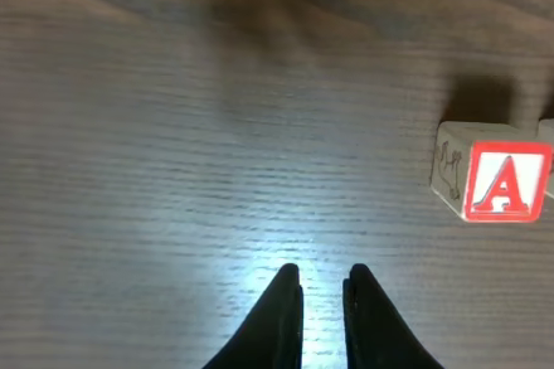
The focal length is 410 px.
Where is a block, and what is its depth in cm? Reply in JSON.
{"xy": [491, 163], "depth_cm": 13.7}
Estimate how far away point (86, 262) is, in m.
0.161
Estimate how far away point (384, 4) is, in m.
0.148
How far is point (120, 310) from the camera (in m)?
0.169
